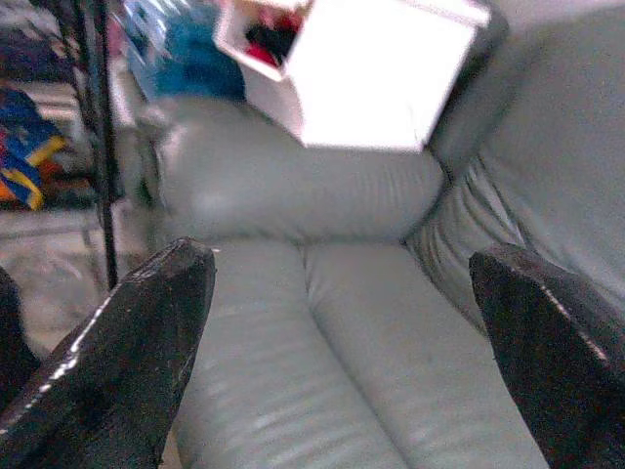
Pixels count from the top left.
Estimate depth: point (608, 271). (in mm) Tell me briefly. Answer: I'd say 550 mm.
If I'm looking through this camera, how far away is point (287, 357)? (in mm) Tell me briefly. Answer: About 503 mm from the camera.
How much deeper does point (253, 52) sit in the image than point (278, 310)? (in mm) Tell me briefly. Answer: My estimate is 227 mm.
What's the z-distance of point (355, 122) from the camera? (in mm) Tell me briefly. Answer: Its depth is about 735 mm.
